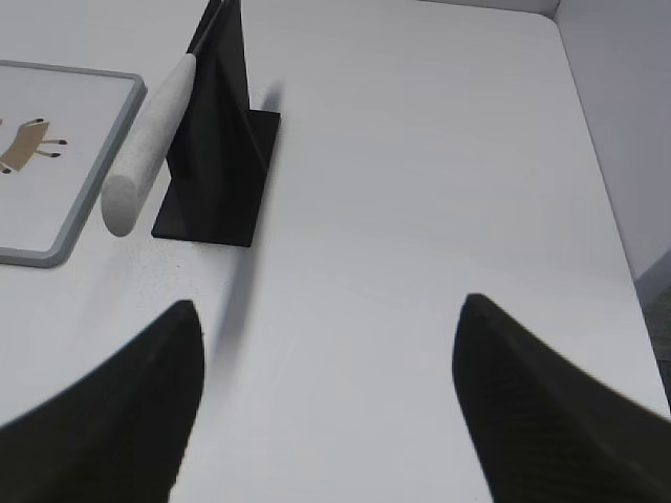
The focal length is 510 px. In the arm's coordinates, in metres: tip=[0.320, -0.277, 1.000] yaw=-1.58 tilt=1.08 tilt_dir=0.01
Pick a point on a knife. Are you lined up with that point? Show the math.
Knife: at (148, 157)
Going straight down, the gripper lands: below the picture
Offset right in the picture ~ -0.094 m
Offset up in the picture ~ 0.140 m
Picture right, in the arm's axes = (cos(yaw), sin(yaw)) = (cos(-1.58), sin(-1.58)) = (-0.009, -1.000)
Picture up, in the arm's axes = (-sin(yaw), cos(yaw)) = (1.000, -0.009)
Move = offset right * picture right + offset up * picture up = -0.094 * (-0.009, -1.000) + 0.140 * (1.000, -0.009) = (0.141, 0.093) m
Target = tip + move = (0.320, -0.277) + (0.141, 0.093) = (0.461, -0.184) m
Length of the move = sqrt(0.141**2 + 0.093**2) = 0.169 m
Lined up (within 0.02 m)? 0.169 >= 0.02, so no
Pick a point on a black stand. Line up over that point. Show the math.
Black stand: at (225, 157)
Going straight down, the gripper lands: below the picture
Offset right in the picture ~ -0.086 m
Offset up in the picture ~ 0.245 m
Picture right, in the arm's axes = (cos(yaw), sin(yaw)) = (cos(-1.58), sin(-1.58)) = (-0.009, -1.000)
Picture up, in the arm's axes = (-sin(yaw), cos(yaw)) = (1.000, -0.009)
Move = offset right * picture right + offset up * picture up = -0.086 * (-0.009, -1.000) + 0.245 * (1.000, -0.009) = (0.246, 0.084) m
Target = tip + move = (0.320, -0.277) + (0.246, 0.084) = (0.566, -0.193) m
Length of the move = sqrt(0.246**2 + 0.084**2) = 0.260 m
Lined up before the move (within 0.02 m)? 0.260 >= 0.02, so no
